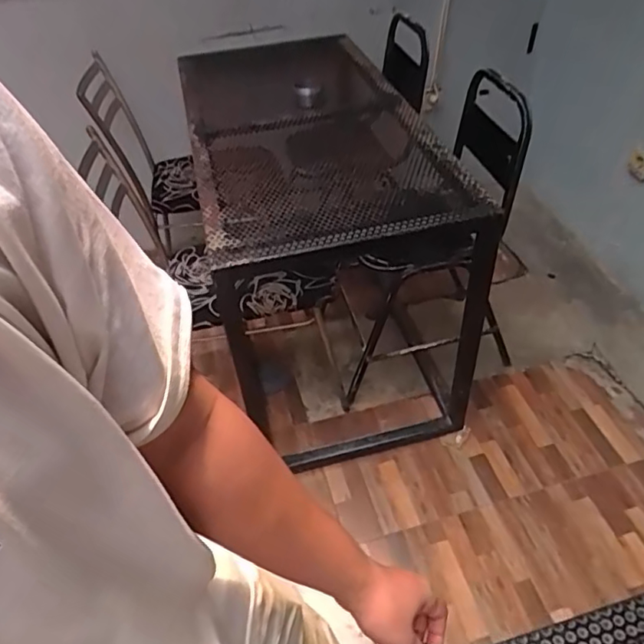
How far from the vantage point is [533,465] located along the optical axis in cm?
151.3

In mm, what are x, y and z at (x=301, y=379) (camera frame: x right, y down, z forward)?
(-63, 181, 1744)

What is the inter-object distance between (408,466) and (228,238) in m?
0.807

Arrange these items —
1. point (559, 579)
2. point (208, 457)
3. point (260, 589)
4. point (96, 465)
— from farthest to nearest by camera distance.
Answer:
point (559, 579), point (260, 589), point (208, 457), point (96, 465)

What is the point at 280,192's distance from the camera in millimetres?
1775

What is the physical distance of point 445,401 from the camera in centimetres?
157.9

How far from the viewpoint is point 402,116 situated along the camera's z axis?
60.29 inches

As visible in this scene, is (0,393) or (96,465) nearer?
(0,393)

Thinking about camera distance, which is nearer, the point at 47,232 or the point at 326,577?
the point at 47,232

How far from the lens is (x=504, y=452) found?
5.059ft

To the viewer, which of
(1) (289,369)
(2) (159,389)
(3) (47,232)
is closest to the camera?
(3) (47,232)

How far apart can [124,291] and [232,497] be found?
18.0cm

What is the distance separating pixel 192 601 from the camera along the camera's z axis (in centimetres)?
41.7

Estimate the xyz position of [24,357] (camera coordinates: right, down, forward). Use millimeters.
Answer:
(-121, 15, 227)

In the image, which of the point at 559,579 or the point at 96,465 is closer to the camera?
the point at 96,465

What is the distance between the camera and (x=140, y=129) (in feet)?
6.080

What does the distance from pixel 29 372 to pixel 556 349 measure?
6.190ft

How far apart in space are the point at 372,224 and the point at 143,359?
80.6 cm

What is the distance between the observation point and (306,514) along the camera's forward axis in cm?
47.3

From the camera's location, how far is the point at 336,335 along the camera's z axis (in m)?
1.830

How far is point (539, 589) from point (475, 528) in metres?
0.187

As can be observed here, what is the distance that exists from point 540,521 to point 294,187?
1183 millimetres

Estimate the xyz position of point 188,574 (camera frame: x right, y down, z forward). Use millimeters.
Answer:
(-96, 181, 399)
